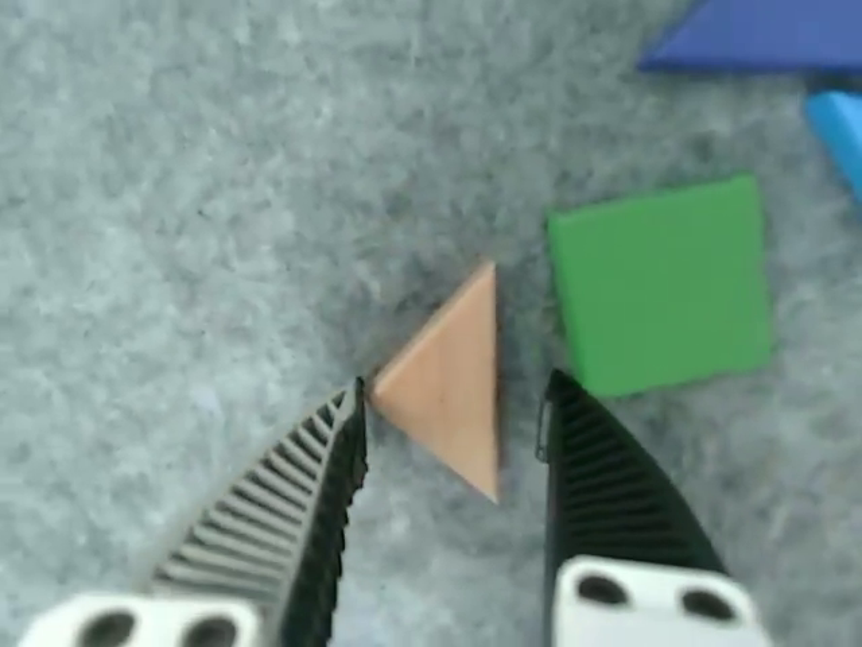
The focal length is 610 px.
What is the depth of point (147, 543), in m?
0.128
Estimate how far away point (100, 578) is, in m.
0.130
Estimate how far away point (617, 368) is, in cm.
11.2
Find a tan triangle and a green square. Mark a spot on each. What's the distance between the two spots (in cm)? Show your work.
Tan triangle: at (458, 422), depth ≈ 11.5 cm
Green square: at (660, 283), depth ≈ 10.8 cm
Gap in the image plane ≈ 4.4 cm
Depth gap = 11.5 - 10.8 = 0.7 cm
Straight-line distance = √(gap in the image plane² + depth gap²) = √(4.4² + 0.7²) = 4.5 cm
